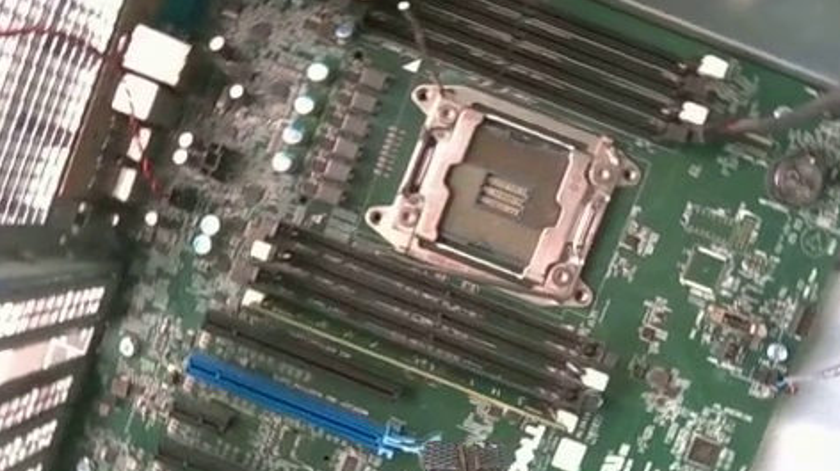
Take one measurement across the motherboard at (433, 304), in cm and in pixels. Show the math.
Real span ≈ 30.0 cm
Edges: (127, 212), (776, 407)
Apparent span = √((776 − 127)² + (407 − 212)²) = 678 px
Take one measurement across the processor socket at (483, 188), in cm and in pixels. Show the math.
Real span ≈ 8.6 cm
Edges: (411, 161), (597, 232)
Apparent span = √((597 − 411)² + (232 − 161)²) = 199 px
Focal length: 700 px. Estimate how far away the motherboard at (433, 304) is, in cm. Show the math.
Depth = focal length × real span ÷ apparent span = 700 × 30.0 ÷ 678 = 31.0 cm
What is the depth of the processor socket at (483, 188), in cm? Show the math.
Depth = focal length × real span ÷ apparent span = 700 × 8.6 ÷ 199 = 30.3 cm
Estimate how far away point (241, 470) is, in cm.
30.9
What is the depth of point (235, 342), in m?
0.305
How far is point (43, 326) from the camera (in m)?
0.262
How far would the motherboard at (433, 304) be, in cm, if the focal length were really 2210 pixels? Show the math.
Depth = focal length × real span ÷ apparent span = 2210 × 30.0 ÷ 678 = 97.8 cm
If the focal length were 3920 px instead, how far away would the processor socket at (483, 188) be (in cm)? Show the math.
Depth = focal length × real span ÷ apparent span = 3920 × 8.6 ÷ 199 = 169.4 cm
